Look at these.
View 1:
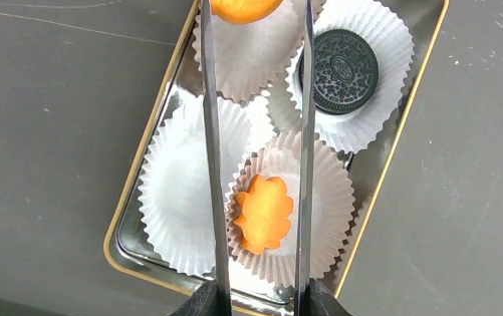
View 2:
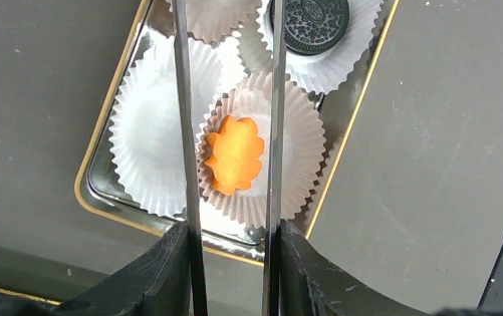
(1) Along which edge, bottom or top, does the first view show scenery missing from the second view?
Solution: top
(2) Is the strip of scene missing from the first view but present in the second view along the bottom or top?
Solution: bottom
